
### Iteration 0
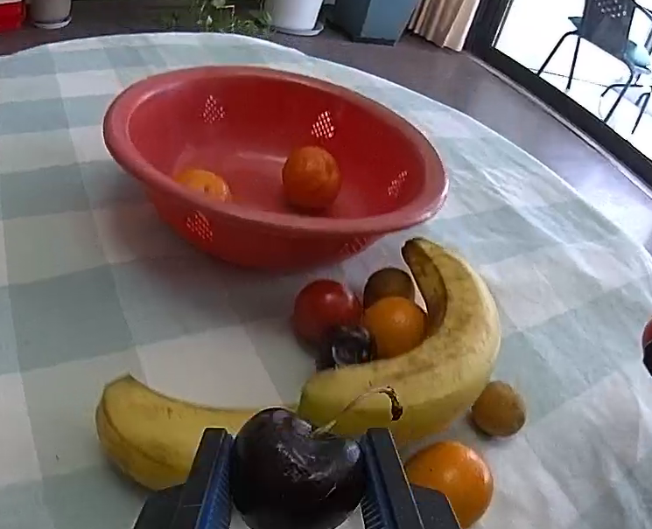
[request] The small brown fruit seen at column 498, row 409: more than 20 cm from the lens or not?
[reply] Yes.
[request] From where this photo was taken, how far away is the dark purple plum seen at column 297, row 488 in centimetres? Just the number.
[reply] 10.1
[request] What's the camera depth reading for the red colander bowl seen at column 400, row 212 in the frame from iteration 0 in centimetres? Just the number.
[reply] 25.6

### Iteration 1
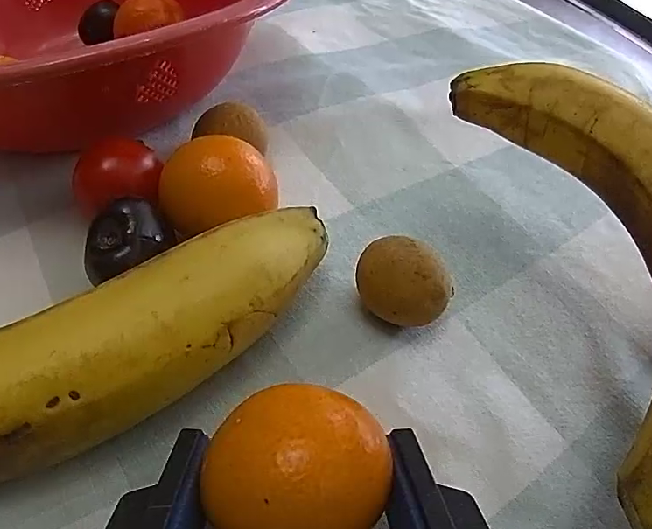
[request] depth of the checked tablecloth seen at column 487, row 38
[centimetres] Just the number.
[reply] 31.2
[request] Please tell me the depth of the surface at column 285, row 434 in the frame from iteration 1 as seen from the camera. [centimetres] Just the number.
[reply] 9.7
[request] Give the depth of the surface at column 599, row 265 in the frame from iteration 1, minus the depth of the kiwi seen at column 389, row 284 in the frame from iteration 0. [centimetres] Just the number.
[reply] -7.6

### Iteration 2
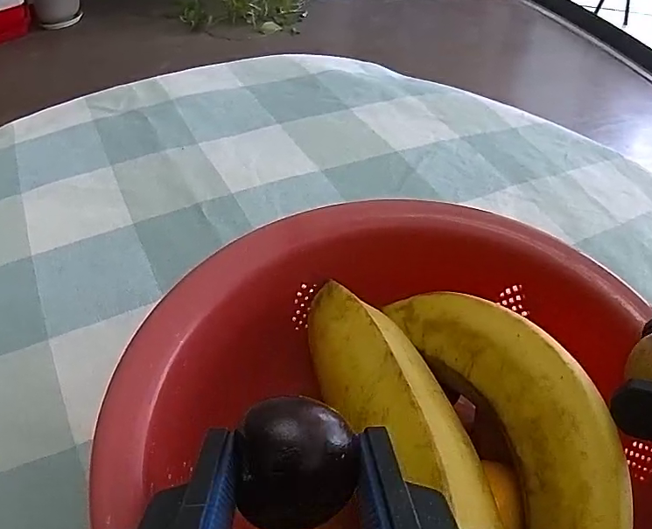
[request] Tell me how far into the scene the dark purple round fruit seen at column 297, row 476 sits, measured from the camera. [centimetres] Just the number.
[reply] 10.4
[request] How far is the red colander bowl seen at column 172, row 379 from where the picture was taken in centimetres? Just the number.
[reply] 14.3
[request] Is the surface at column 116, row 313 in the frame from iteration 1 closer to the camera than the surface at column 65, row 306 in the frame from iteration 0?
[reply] Yes.
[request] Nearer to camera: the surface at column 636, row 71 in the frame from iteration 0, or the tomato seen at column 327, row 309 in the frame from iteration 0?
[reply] tomato seen at column 327, row 309 in the frame from iteration 0

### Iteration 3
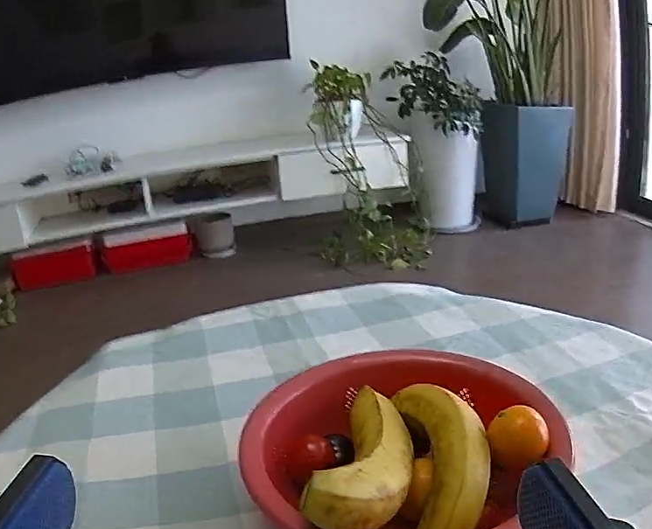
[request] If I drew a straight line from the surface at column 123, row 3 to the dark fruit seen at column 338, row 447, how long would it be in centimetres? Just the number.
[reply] 204.8
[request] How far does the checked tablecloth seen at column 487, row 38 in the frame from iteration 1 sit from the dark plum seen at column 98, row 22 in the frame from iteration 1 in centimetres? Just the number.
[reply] 22.9
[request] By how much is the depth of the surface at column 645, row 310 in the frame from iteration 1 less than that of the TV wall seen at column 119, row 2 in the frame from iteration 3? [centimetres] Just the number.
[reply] 165.7
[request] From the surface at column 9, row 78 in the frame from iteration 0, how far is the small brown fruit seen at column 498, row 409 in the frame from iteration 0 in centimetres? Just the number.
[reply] 46.2
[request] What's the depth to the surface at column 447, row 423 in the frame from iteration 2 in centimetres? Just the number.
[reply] 13.4
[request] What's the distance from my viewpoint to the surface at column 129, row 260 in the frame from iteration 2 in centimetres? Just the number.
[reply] 24.0
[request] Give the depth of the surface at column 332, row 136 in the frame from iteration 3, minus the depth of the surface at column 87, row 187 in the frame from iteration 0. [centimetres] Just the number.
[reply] 167.2
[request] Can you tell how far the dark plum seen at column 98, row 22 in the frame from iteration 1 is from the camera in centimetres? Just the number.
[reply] 24.8
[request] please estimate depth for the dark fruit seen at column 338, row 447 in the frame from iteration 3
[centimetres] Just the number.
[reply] 33.5
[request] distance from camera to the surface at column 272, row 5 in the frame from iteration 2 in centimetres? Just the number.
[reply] 161.0
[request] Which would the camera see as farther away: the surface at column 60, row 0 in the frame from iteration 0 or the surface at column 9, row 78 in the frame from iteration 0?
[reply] surface at column 60, row 0 in the frame from iteration 0
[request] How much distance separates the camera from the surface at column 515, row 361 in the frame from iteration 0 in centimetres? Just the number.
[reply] 29.1
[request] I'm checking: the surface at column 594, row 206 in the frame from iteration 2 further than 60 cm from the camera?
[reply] No.
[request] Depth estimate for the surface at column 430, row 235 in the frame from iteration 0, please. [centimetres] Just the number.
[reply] 36.3
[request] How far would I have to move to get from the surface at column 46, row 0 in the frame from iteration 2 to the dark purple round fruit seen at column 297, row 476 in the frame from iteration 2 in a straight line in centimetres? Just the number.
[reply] 187.1
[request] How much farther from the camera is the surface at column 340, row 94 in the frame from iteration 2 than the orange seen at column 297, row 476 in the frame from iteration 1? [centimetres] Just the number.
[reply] 27.2
